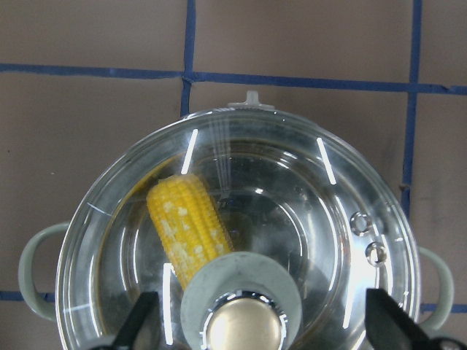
Relative to the fingertips, is the lid at pixel (x=299, y=200) or the corn at pixel (x=193, y=236) nearer?
the corn
